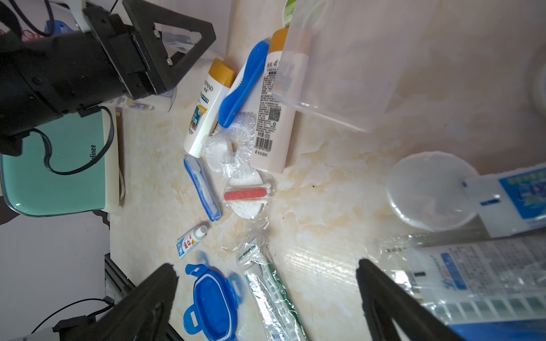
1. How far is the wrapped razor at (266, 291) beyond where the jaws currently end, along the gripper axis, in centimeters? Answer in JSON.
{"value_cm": 6.0}
